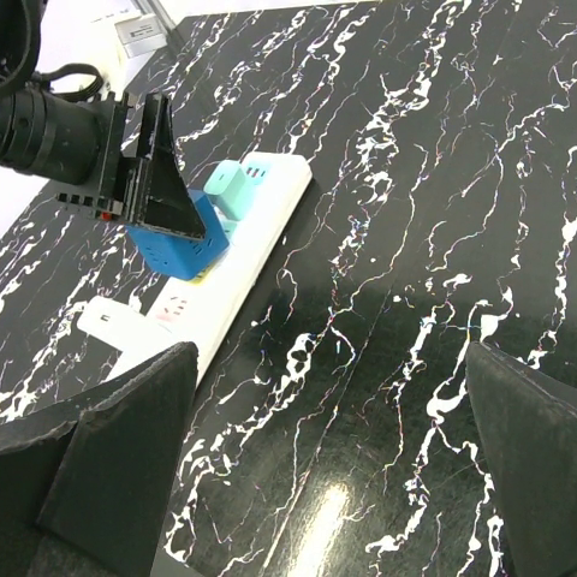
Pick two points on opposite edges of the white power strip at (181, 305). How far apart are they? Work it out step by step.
Actual span ≈ 25.3 cm
Opposite edges: (111, 371), (302, 194)
Apparent span = √((302 - 111)² + (371 - 194)²) = 260 px
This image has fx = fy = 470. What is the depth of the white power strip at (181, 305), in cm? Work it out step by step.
Distance from the camera = focal length × actual span / apparent span = 470 × 25.3 / 260 = 45.7 cm
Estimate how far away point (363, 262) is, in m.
0.438
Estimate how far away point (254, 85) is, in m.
0.652
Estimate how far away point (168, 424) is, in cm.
12.4
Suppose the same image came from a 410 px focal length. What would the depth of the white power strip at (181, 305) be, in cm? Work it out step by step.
Distance from the camera = focal length × actual span / apparent span = 410 × 25.3 / 260 = 39.9 cm
